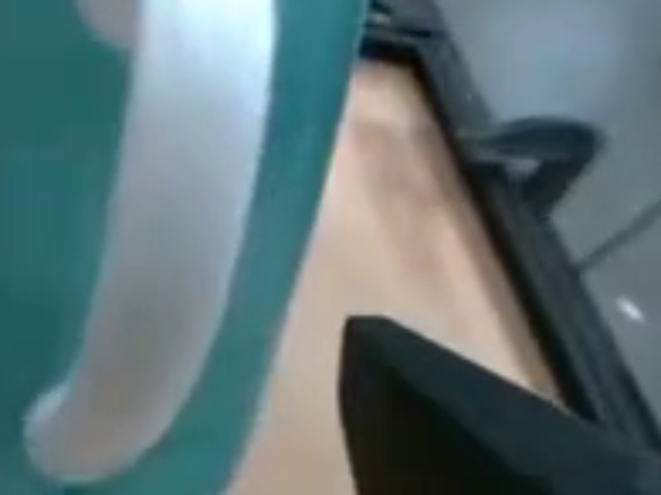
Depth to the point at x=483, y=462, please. about 8.5 centimetres
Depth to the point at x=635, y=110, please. about 275.8 centimetres
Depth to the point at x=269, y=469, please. about 31.1 centimetres
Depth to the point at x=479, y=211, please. about 68.7 centimetres
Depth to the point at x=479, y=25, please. about 272.4 centimetres
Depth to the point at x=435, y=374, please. about 9.7 centimetres
